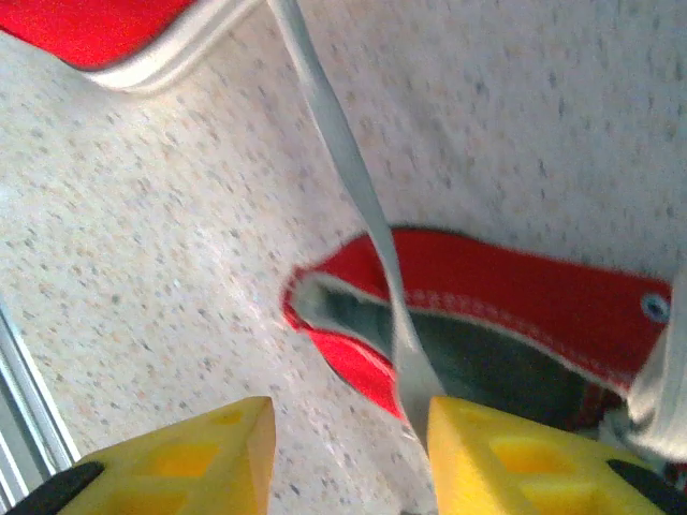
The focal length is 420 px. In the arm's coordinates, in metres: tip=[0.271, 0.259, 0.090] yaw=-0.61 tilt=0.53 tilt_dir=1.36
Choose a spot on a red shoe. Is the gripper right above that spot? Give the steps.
Red shoe: pixel (132, 45)
Where the gripper would land: (395, 351)
Error right in the image ≈ -0.101 m
Error up in the image ≈ 0.125 m
Image right, in the arm's axes = (cos(yaw), sin(yaw)) = (cos(-0.61), sin(-0.61)) = (0.820, -0.573)
Image up, in the arm's axes = (-sin(yaw), cos(yaw)) = (0.573, 0.820)
Move = error right × image right + error up × image up = -0.101 × (0.820, -0.573) + 0.125 × (0.573, 0.820) = (-0.011, 0.160) m
New position = tip + move = (0.271, 0.259) + (-0.011, 0.160) = (0.260, 0.419) m
Distance to move = √((-0.011)² + 0.160²) = 0.160 m
Lined up (within 0.02 m)? 0.160 ≥ 0.02, so no
